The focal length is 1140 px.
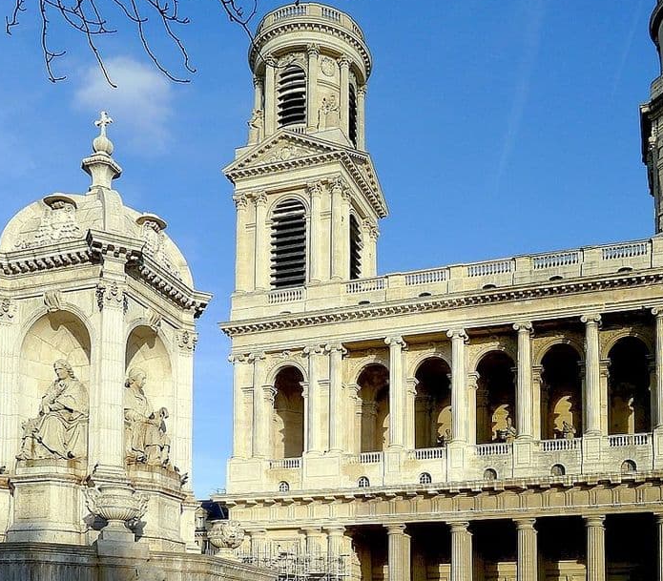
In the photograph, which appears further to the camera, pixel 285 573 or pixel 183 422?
pixel 285 573

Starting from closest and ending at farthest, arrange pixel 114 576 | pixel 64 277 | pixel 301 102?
pixel 114 576, pixel 64 277, pixel 301 102

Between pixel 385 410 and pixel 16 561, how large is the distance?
38.8 meters

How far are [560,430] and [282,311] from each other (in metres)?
14.0

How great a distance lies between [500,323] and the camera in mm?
49521

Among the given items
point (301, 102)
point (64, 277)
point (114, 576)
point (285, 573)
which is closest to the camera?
point (114, 576)

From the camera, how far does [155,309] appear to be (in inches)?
863

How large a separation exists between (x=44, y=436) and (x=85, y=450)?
0.75 meters

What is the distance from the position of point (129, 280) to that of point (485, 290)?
30.4 meters

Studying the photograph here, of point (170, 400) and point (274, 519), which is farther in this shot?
point (274, 519)

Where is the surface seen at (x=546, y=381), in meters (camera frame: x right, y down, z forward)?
(10.05, 4.24, 52.85)

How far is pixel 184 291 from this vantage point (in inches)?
898

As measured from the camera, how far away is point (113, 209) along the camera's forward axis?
21.0 meters

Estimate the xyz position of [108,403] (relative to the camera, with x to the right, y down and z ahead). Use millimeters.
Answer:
(-3861, 1951, 19798)

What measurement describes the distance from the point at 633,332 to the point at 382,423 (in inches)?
529

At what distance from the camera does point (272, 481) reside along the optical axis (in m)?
51.4

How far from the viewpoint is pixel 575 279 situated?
47.8 meters

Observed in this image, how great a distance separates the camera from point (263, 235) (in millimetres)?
55566

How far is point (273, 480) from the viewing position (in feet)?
169

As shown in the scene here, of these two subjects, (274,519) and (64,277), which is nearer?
(64,277)

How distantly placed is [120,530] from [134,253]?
5.42 metres

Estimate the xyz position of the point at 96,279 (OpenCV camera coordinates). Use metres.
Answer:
(-4.18, -0.20, 20.48)

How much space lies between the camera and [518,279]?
162 ft
